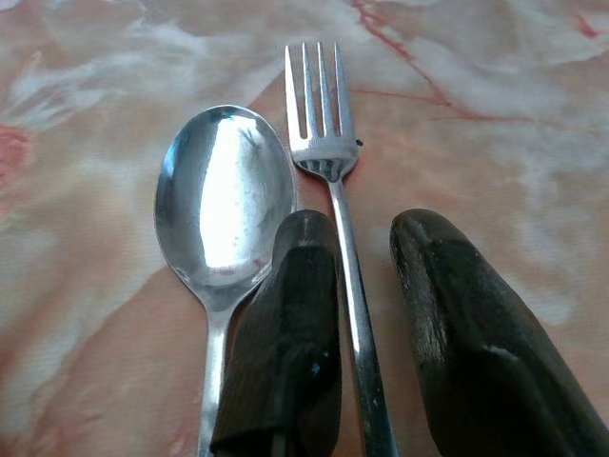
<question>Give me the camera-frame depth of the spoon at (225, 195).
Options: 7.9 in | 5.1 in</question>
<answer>5.1 in</answer>
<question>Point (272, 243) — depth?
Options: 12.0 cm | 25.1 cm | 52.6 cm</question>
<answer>12.0 cm</answer>
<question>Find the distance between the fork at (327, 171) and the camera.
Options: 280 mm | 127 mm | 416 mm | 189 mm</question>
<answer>127 mm</answer>
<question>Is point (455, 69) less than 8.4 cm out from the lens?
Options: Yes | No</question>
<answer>No</answer>
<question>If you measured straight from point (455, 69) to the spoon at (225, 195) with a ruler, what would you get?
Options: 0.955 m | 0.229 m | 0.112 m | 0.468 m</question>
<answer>0.112 m</answer>
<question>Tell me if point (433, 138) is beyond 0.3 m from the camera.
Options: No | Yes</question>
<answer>No</answer>
